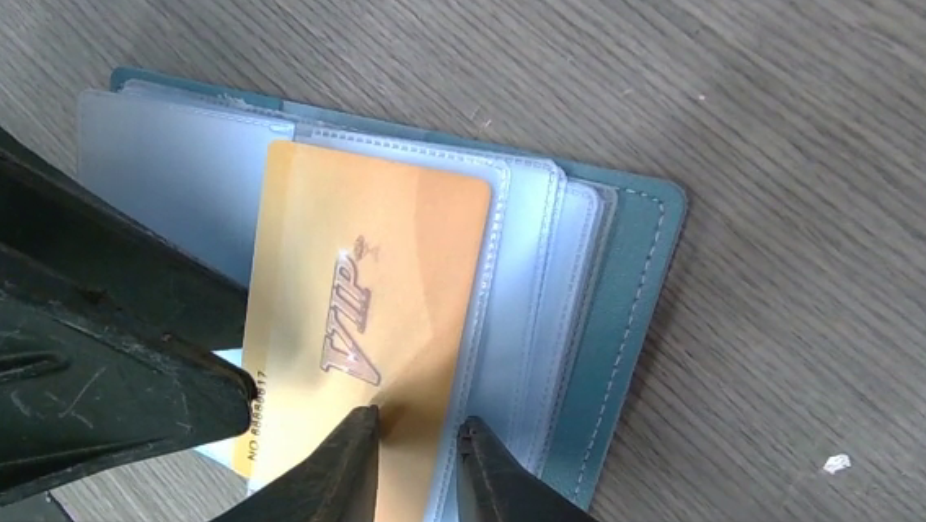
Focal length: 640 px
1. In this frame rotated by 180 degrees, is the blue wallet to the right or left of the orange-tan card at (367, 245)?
left
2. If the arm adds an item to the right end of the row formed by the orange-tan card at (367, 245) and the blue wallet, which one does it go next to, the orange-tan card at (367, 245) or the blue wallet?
the blue wallet
